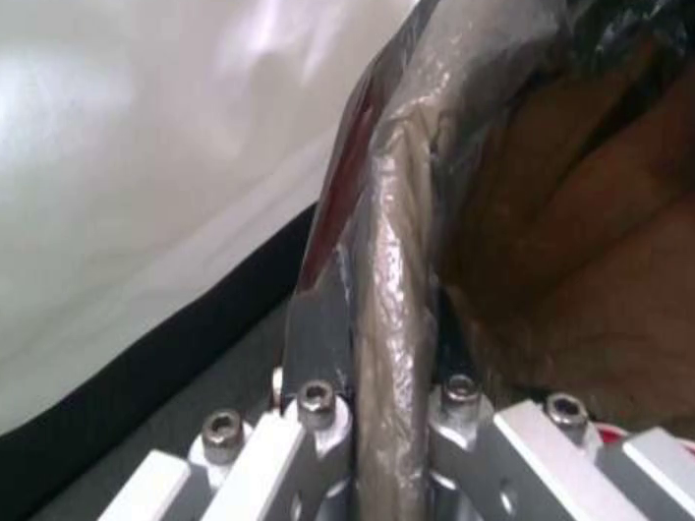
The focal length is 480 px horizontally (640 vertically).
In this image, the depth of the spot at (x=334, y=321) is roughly 0.12 m.
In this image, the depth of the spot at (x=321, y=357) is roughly 0.11 m.
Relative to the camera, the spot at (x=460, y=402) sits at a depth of 0.10 m.
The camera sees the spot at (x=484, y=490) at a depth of 0.09 m.
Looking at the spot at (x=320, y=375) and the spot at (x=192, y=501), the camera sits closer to the spot at (x=192, y=501).
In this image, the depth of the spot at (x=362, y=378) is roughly 0.10 m.
